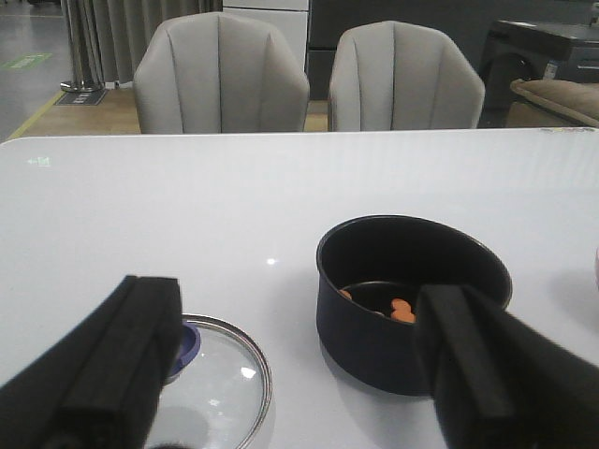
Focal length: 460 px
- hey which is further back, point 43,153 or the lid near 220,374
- point 43,153
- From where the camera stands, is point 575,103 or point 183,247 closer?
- point 183,247
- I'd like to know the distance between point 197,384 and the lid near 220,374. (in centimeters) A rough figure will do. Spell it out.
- two centimetres
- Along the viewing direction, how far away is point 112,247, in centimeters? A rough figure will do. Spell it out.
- fifty-six centimetres
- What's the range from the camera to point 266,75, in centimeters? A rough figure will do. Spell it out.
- one hundred thirty-one centimetres
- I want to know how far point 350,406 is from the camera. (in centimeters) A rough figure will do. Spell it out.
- thirty-eight centimetres
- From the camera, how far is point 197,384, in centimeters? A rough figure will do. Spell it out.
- thirty-nine centimetres
